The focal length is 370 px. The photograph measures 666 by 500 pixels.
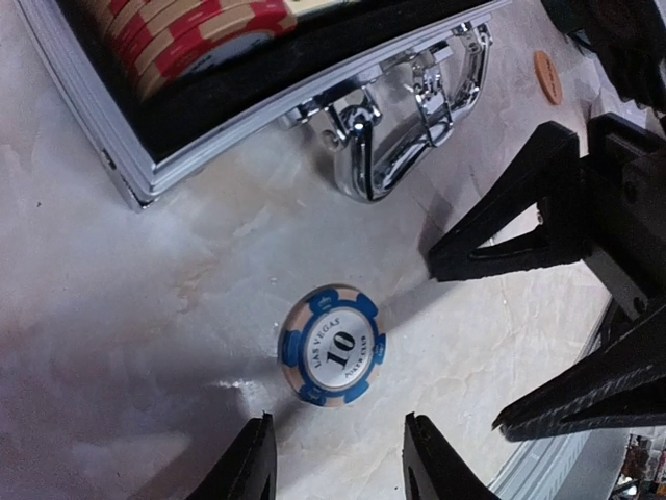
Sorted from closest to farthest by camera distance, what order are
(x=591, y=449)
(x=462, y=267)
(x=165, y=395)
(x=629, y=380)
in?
(x=629, y=380), (x=165, y=395), (x=462, y=267), (x=591, y=449)

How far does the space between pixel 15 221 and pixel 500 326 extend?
8.17 inches

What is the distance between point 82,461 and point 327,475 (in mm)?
82

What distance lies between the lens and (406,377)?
13.8cm

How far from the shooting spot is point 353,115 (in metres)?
0.091

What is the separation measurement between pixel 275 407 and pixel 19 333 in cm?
7.7

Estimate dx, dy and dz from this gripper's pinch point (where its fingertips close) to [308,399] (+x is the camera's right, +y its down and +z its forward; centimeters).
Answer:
(-0.9, -0.3, 1.6)

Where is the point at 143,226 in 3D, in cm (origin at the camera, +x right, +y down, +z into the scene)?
(-4.9, -0.6, 8.6)

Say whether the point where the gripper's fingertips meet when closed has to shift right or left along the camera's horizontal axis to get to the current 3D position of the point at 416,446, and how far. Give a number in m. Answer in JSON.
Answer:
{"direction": "right", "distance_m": 0.018}

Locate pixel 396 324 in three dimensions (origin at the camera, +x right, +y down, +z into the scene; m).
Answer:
(0.024, 0.028, 0.135)

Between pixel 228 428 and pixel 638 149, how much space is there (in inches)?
6.79

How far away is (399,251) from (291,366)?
0.058m

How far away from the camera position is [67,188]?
0.074 m

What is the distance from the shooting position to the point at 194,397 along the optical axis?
0.091 meters

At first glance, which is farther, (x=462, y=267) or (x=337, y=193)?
(x=462, y=267)

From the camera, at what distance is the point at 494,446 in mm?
182

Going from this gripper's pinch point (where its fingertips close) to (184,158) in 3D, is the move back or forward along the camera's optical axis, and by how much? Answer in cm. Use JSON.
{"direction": "back", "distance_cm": 3.4}

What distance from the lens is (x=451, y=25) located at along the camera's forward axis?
112mm

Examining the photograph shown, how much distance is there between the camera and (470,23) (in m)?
0.123

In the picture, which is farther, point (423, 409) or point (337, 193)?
point (423, 409)

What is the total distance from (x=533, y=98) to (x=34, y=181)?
28.4 cm

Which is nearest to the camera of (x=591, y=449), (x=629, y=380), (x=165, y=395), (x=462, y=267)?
(x=629, y=380)

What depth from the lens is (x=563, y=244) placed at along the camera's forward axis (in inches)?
5.69

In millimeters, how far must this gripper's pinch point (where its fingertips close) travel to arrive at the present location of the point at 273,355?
30

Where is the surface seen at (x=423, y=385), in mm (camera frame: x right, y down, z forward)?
(37, 56, 144)

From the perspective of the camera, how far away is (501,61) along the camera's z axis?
0.198m
